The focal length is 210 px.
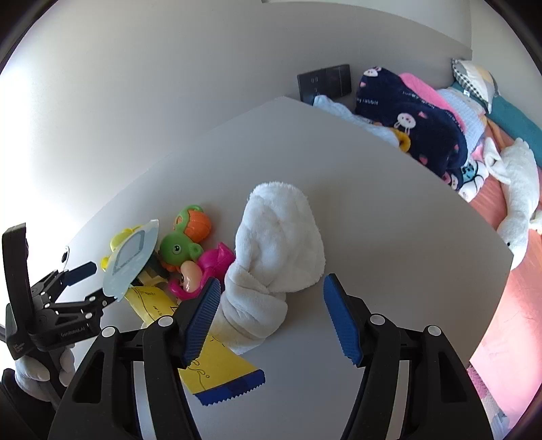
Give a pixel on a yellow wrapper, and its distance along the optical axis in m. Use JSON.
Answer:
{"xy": [217, 366], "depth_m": 0.091}

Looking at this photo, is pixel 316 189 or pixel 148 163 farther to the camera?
pixel 148 163

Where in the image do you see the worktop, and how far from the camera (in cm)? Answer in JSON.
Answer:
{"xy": [389, 243], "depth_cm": 17.1}

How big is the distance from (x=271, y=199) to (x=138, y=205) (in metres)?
0.24

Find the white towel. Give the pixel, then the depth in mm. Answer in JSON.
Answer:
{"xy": [274, 257], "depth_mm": 135}

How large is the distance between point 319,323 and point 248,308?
62mm

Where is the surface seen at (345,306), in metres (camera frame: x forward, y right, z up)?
(0.083, 0.033, -0.035)

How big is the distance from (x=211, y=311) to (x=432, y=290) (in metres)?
0.18

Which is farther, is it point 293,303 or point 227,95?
point 227,95

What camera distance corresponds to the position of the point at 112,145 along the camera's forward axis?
253 mm

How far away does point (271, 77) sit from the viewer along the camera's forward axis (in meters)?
0.33

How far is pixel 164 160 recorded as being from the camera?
0.33 meters

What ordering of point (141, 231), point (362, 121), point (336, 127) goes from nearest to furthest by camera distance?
point (141, 231), point (336, 127), point (362, 121)

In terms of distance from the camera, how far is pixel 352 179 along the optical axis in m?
0.22

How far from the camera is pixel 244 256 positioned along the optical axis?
0.13 m

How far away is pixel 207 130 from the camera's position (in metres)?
0.35

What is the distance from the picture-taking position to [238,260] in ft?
0.42

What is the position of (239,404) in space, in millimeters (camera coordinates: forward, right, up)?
(121, -25, -142)

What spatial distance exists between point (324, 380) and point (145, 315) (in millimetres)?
143

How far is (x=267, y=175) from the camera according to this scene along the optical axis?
248mm
